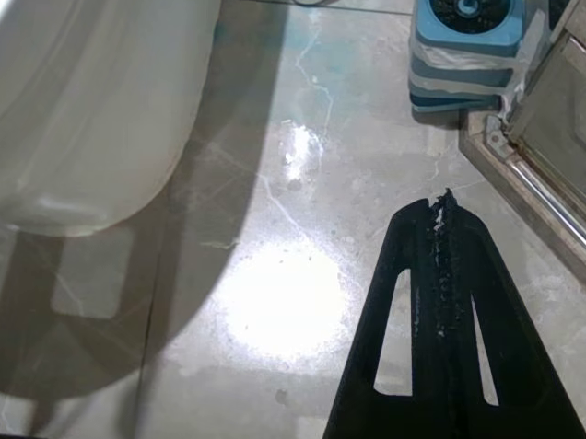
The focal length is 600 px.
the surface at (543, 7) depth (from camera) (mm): 476
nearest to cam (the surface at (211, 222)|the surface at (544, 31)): surface at (544, 31)
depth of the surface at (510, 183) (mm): 579
